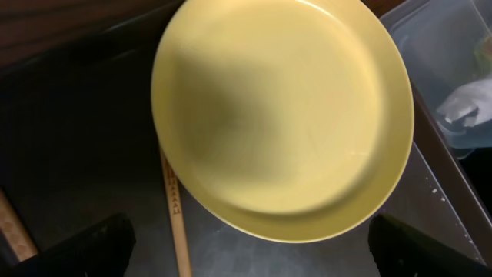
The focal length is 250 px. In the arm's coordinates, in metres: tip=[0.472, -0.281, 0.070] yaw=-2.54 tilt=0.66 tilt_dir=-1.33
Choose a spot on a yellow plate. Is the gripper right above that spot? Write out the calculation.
Yellow plate: pixel (282, 106)
Going straight down, the gripper lands at: (222, 211)
Offset right in the picture ≈ 0.044 m
Offset up in the picture ≈ 0.069 m
Picture right, in the arm's axes = (cos(yaw), sin(yaw)) = (cos(-2.54), sin(-2.54)) = (-0.824, -0.566)
Picture up, in the arm's axes = (-sin(yaw), cos(yaw)) = (0.566, -0.824)
Move = offset right × picture right + offset up × picture up = 0.044 × (-0.824, -0.566) + 0.069 × (0.566, -0.824) = (0.003, -0.082) m
Target = tip + move = (0.472, -0.281) + (0.003, -0.082) = (0.475, -0.363) m
Length of the move = √(0.003² + (-0.082)²) = 0.082 m
Lined up (within 0.02 m)? 0.082 ≥ 0.02, so no
